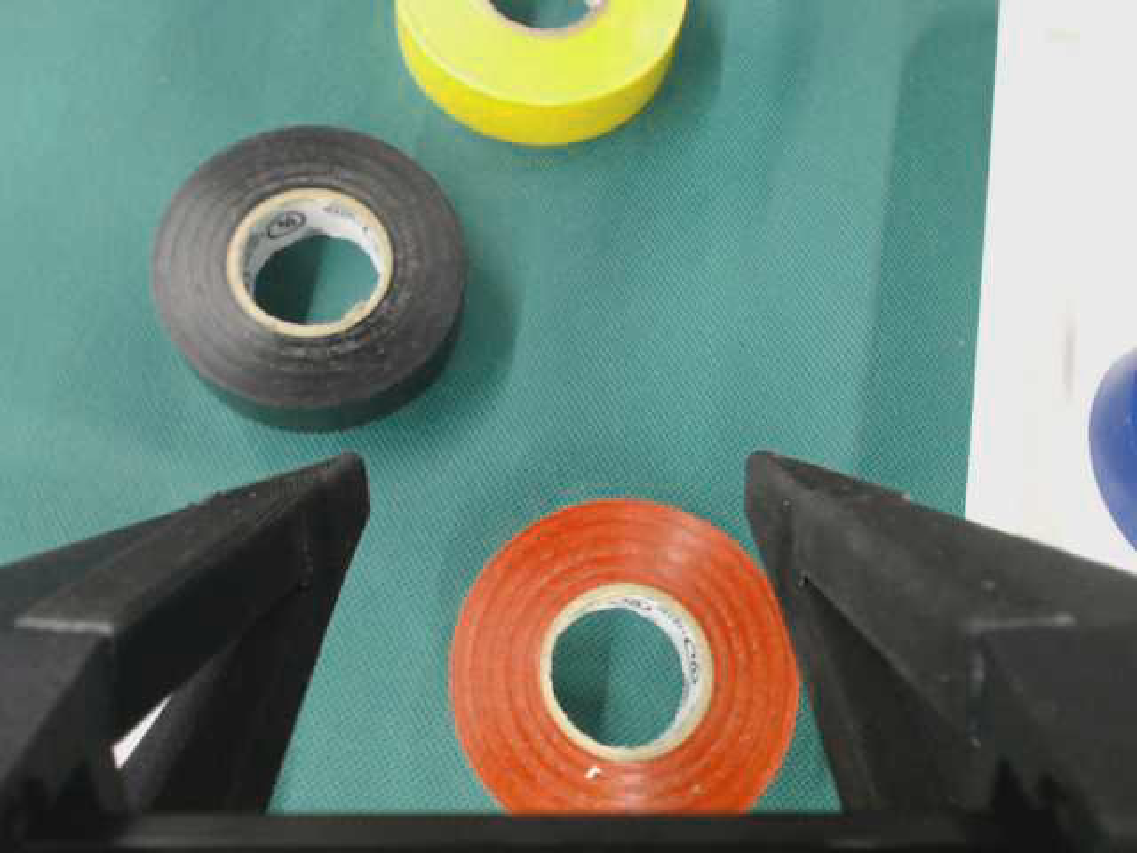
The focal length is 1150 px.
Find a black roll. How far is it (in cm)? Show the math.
Location: (281, 187)
Opposite edges: (153, 279), (464, 279)
Size in pixels = 464 − 153 = 311 px
True size ≈ 6.8 cm
Depth = focal length × true size / size in pixels = 1150 × 6.8 / 311 = 25.1 cm
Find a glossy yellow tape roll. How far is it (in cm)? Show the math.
Location: (523, 84)
Opposite edges: (411, 72), (665, 72)
Size in pixels = 665 − 411 = 254 px
True size ≈ 6.3 cm
Depth = focal length × true size / size in pixels = 1150 × 6.3 / 254 = 28.5 cm
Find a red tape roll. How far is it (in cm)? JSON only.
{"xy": [645, 558], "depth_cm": 24.5}
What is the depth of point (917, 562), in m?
0.10
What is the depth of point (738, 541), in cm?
26.6
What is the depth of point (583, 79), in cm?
27.7
